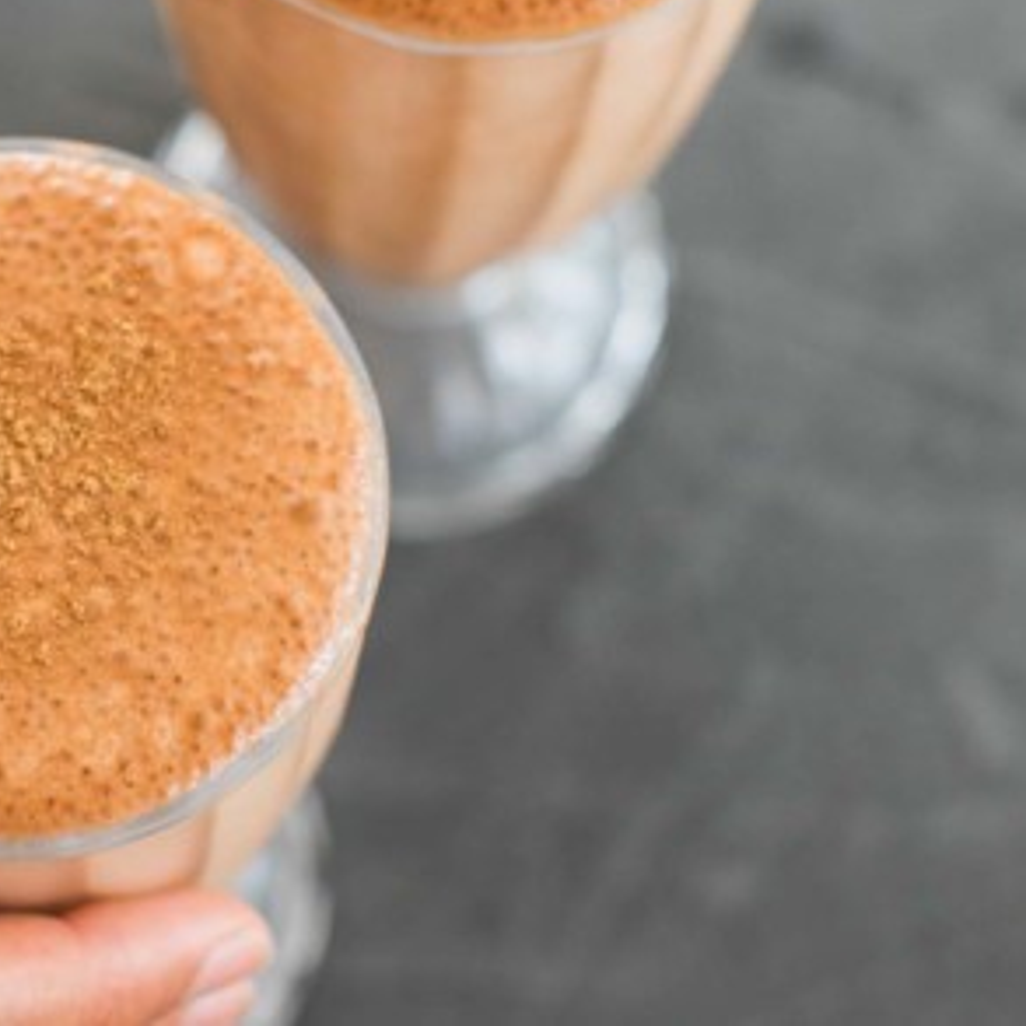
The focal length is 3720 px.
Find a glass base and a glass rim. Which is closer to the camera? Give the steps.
Glass base: at (488, 355), depth ≈ 59.0 cm
Glass rim: at (288, 705), depth ≈ 40.6 cm
Depths: 40.6 < 59.0
Closer to the camera: glass rim
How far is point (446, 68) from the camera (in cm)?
44.8
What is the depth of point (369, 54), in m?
0.450
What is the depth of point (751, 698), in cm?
54.6
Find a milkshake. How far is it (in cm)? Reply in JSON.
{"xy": [19, 523], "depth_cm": 41.3}
